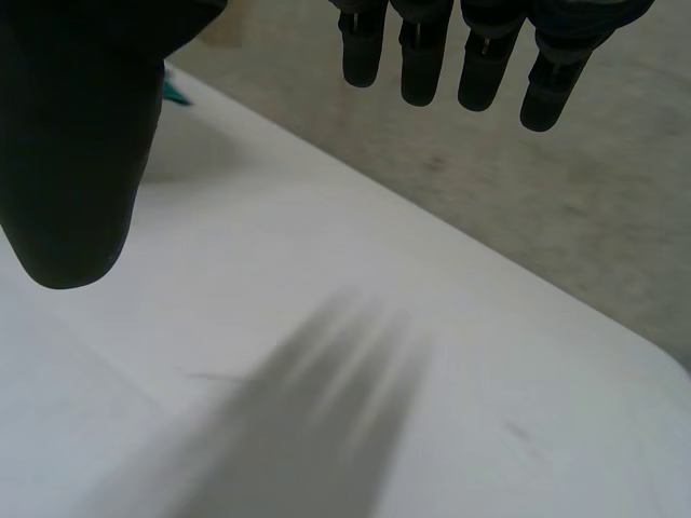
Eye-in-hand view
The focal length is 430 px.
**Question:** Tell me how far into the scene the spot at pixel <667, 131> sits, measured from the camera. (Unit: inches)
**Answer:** approx. 20.9 inches

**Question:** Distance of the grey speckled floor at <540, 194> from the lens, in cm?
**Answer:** approx. 61.2 centimetres

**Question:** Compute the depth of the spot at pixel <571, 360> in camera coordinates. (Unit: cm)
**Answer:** approx. 44.8 centimetres

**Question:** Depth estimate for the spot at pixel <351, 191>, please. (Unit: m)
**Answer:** approx. 0.615 metres

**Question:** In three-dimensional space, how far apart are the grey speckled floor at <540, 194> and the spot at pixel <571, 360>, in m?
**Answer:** approx. 0.262 metres

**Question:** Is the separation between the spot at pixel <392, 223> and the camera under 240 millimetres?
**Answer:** no

